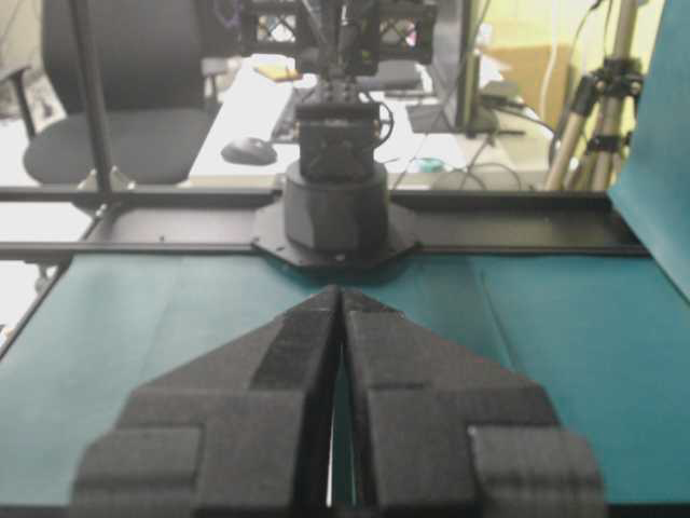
<question>Give the depth of point 436,112 relative to the camera. I need it in centimeters. Tell me briefly.</question>
<answer>About 134.6 cm.</answer>
<question>Give me the direct distance from point 617,391 to point 71,173. I need it in centimeters. Tell me briefly.</question>
<answer>~129.1 cm</answer>
<question>Depth order question: does point 674,480 come after point 71,173 going away from the camera?</question>
<answer>No.</answer>
<question>What is the direct line distance between point 656,174 and point 436,112? I need it in centimeters. Tell me briefly.</question>
<answer>Approximately 73.6 cm.</answer>
<question>what depth is point 633,461 at
I need it in centimeters. Tell me briefly.</question>
<answer>42.5 cm or so.</answer>
